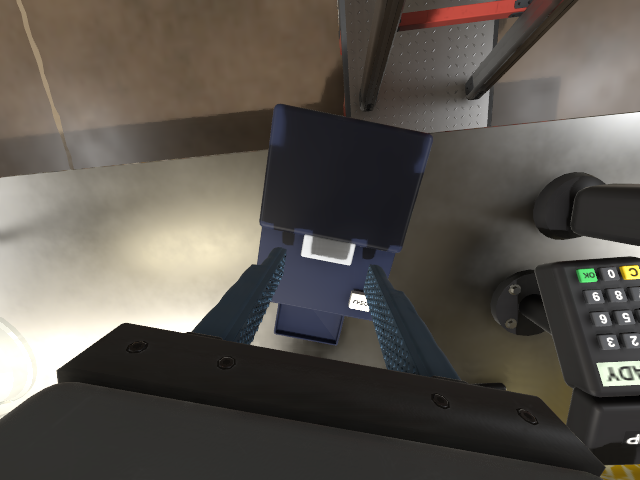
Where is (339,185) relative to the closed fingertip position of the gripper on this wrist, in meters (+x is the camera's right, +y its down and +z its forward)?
(0.013, -0.073, 0.012)

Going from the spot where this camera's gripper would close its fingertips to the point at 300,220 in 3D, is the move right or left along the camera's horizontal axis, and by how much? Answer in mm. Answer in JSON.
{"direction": "left", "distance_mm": 23}

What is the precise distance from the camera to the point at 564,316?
0.823 feet

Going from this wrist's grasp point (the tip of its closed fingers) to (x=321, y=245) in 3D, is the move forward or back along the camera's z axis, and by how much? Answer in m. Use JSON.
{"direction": "forward", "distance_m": 0.026}

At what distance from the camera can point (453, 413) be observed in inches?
2.49

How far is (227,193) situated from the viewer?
33.5 cm

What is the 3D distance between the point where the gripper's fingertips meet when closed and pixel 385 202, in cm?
8.1

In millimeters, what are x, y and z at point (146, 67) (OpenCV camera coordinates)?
(-758, -753, 1071)

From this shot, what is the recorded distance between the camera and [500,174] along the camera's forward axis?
0.317 meters

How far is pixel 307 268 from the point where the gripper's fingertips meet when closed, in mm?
54

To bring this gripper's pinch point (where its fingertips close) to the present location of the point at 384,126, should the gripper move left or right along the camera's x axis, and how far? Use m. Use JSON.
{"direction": "right", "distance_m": 0.049}

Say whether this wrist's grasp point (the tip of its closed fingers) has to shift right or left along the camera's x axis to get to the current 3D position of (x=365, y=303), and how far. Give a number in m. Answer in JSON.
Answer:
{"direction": "right", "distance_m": 0.043}

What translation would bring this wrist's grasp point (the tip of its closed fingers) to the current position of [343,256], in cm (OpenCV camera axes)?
(1.8, -0.9, 2.8)

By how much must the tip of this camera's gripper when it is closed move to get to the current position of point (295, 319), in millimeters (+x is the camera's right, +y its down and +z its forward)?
(-42, 97, 170)

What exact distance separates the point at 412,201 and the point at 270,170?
0.426 feet

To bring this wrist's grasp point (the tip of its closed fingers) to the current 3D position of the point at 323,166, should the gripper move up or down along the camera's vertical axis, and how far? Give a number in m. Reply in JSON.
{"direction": "up", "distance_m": 0.089}

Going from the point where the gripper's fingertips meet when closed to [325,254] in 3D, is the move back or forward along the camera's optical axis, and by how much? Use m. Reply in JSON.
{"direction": "forward", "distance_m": 0.028}

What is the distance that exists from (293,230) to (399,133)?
12.5cm

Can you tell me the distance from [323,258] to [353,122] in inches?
4.83

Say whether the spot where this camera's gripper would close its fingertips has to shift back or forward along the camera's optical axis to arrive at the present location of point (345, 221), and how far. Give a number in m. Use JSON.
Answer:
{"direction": "forward", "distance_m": 0.020}
